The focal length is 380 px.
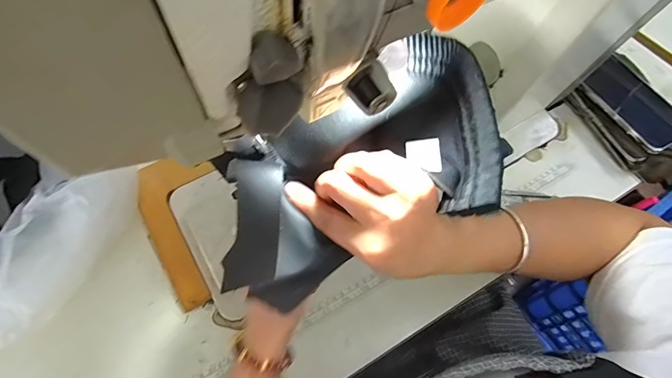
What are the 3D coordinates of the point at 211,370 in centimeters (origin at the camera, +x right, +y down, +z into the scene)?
(-13.0, 19.1, 40.4)

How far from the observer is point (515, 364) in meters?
0.29

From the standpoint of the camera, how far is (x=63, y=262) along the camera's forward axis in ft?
1.32

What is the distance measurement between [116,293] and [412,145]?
1.185ft

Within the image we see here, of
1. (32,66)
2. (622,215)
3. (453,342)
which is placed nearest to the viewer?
(32,66)

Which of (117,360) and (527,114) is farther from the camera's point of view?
(527,114)

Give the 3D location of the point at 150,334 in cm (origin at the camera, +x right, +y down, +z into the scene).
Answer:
(-20.1, 15.8, 41.7)

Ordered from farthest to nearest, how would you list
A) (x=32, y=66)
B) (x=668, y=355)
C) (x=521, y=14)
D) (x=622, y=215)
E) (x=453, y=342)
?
(x=453, y=342) > (x=622, y=215) > (x=521, y=14) > (x=668, y=355) > (x=32, y=66)

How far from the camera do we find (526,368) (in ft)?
0.95

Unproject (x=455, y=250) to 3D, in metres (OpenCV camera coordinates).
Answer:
(0.100, 0.051, 0.321)

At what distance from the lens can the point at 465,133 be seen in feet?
1.05

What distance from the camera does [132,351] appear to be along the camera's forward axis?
1.338 ft

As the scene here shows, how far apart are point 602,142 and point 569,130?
1.66 inches

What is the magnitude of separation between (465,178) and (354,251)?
0.11 metres

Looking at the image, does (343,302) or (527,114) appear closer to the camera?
(343,302)

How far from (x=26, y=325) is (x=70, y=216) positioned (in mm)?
114

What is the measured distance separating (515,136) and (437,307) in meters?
0.27

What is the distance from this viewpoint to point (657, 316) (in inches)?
11.37

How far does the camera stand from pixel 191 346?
0.41 m

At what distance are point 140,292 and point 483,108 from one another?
1.349ft

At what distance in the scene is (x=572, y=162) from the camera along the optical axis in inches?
20.51

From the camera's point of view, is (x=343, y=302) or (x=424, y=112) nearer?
(x=424, y=112)

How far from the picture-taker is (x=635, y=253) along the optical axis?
337 millimetres
